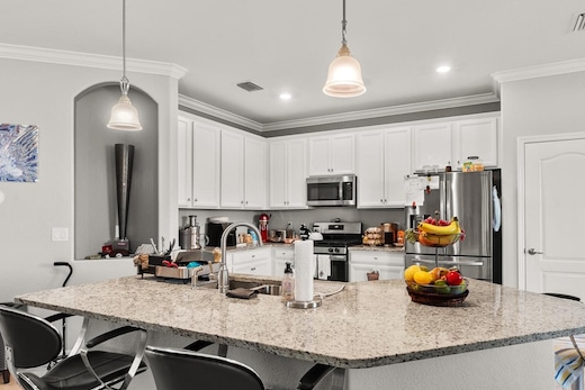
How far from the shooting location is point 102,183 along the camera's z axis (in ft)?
13.0

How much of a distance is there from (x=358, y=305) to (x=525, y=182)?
2.88m

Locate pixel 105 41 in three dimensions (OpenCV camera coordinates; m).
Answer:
(-1.46, -1.20, 3.35)

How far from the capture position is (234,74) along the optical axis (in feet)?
13.5

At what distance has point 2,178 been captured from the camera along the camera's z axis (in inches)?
136

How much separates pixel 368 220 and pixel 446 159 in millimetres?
1356

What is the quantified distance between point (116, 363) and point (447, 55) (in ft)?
10.9

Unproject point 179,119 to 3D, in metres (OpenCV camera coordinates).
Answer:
(-1.17, -0.78, 4.45)

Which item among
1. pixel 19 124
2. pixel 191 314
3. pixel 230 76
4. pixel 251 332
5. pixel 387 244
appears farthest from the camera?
pixel 387 244

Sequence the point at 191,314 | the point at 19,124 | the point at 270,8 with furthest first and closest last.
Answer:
the point at 19,124
the point at 270,8
the point at 191,314

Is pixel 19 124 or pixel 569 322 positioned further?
pixel 19 124

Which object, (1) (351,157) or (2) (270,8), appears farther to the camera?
(1) (351,157)

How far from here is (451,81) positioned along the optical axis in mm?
4261

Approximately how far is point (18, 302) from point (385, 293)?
70.2 inches

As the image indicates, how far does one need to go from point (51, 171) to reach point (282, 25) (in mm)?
2248

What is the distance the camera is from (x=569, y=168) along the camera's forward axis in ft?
12.1

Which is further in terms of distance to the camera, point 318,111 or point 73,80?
point 318,111

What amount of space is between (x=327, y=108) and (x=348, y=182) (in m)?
0.99

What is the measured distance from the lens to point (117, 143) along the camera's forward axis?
404cm

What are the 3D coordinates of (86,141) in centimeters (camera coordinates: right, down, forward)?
(-186, -49, 390)

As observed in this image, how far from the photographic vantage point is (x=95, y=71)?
3720mm

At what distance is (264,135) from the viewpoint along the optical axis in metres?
6.28

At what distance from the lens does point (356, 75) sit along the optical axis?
1957mm
